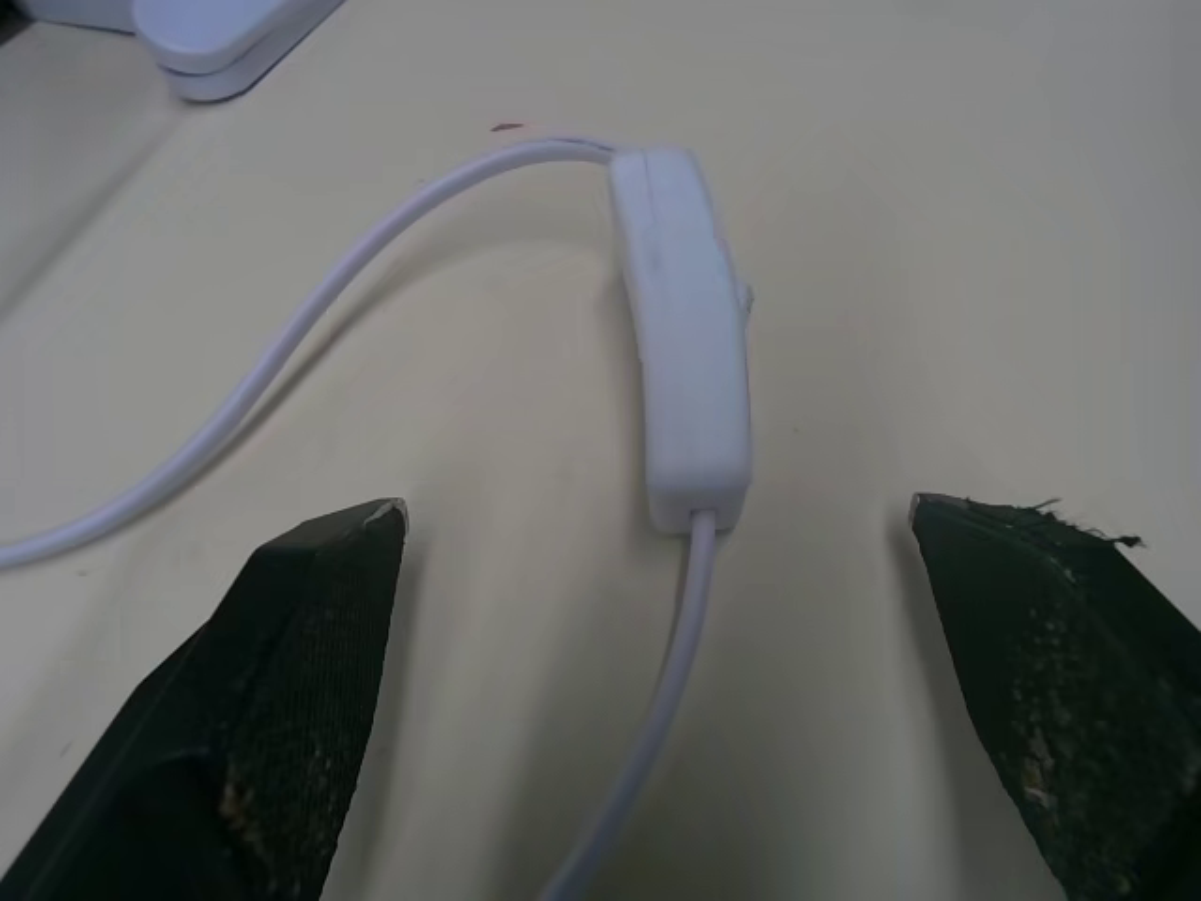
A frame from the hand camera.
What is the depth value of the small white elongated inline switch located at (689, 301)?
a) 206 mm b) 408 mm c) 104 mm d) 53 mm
c) 104 mm
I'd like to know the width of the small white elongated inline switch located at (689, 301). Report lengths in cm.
1.5 cm
